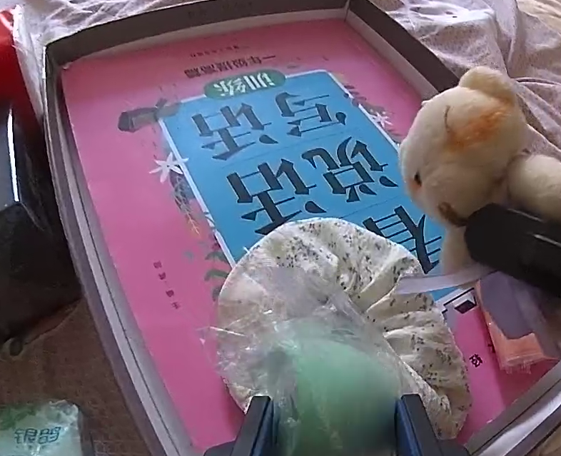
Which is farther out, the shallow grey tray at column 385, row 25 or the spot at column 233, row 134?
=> shallow grey tray at column 385, row 25
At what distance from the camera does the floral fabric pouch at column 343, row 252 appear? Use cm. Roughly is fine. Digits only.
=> 18
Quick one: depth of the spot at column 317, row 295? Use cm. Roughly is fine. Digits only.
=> 15
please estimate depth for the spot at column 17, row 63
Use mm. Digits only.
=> 165
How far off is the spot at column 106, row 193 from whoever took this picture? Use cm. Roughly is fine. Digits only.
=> 20
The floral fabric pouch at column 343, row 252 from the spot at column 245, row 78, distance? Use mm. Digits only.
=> 143
